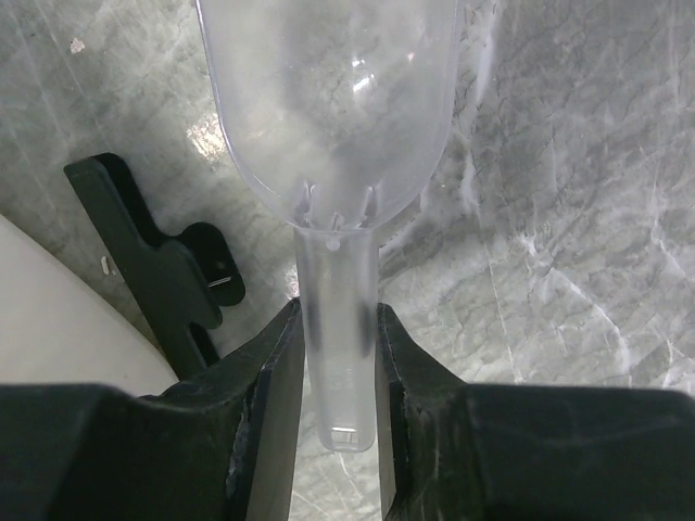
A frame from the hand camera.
Query: Give me the depth of the spot at column 542, row 191.
Result: It's roughly 0.153m from the lens.
Query: Now determine: the spot at column 604, row 357 or the spot at column 22, row 106, which is farther from the camera?
Result: The spot at column 604, row 357.
Query: Need depth of the spot at column 388, row 85 from the camera.
Result: Looks like 0.117m.
